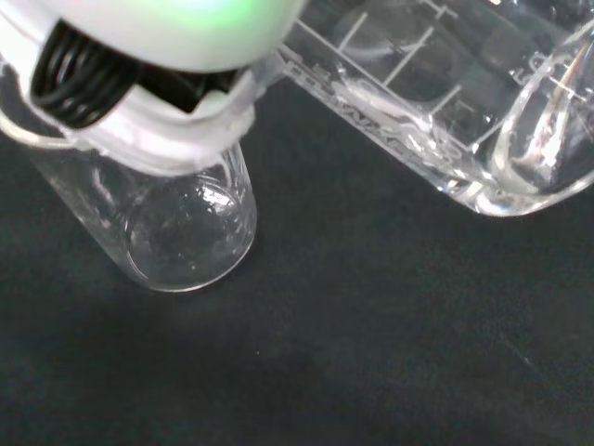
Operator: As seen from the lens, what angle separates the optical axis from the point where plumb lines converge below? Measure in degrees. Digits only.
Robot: 31
